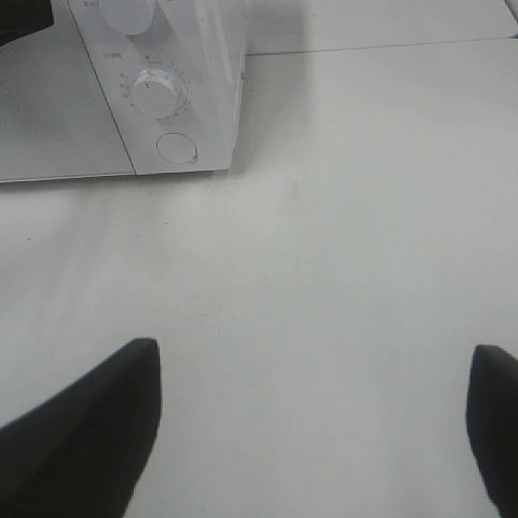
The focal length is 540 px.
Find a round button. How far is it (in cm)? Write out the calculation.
Pixel: (175, 146)
Edges: (157, 148), (195, 148)
Size in pixels = 195 - 157 = 38 px
Physical size ≈ 3.5 cm
Distance from the camera = focal length * physical size / size in pixels = 540 * 3.5 / 38 = 49.7 cm
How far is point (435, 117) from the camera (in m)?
0.581
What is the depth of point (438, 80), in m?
0.625
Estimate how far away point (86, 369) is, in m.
0.407
